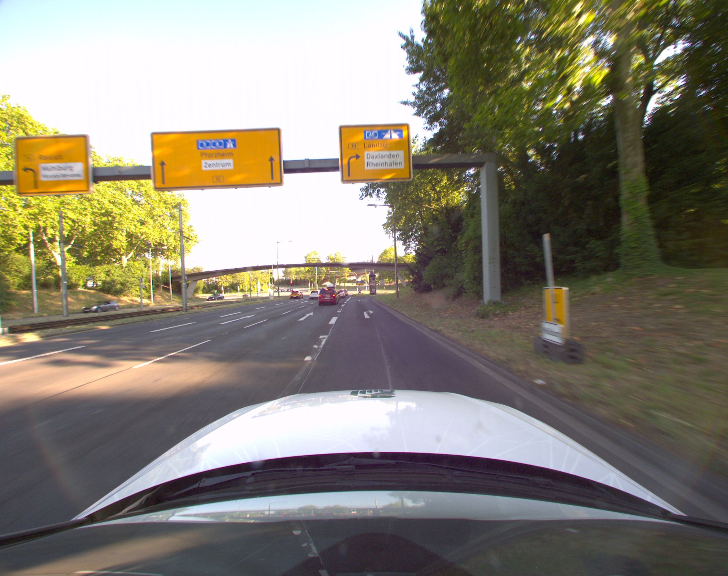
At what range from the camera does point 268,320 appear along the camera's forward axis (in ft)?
47.6

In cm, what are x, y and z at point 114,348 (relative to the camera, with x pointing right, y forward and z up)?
(-765, 817, -183)

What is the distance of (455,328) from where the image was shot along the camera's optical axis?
8.46 metres

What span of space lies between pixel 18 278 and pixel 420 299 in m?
51.2

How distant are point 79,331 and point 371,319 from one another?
12.9 m

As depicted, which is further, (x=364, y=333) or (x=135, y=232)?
(x=135, y=232)

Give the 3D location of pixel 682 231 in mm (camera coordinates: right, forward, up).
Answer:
(9923, 8639, 1716)

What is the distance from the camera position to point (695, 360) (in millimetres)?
3737

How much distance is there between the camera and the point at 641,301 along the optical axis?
6.19 meters

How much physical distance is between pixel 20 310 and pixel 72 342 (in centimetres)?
3625

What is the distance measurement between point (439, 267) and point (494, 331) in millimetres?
11939

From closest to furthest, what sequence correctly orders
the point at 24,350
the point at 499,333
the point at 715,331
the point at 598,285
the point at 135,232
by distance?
the point at 715,331, the point at 499,333, the point at 598,285, the point at 24,350, the point at 135,232

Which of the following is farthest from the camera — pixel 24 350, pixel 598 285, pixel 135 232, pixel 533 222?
pixel 135 232

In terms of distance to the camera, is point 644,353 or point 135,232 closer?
point 644,353

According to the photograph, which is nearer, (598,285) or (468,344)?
(468,344)

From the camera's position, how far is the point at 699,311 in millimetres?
4976

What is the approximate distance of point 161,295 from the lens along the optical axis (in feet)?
184

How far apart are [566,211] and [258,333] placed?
1235 cm

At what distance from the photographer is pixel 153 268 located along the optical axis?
51.2 m

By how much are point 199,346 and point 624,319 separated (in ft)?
35.2

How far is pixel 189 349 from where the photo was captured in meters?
7.70

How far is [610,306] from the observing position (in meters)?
6.59

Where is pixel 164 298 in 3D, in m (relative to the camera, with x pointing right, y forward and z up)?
(-41.19, 54.84, -2.46)
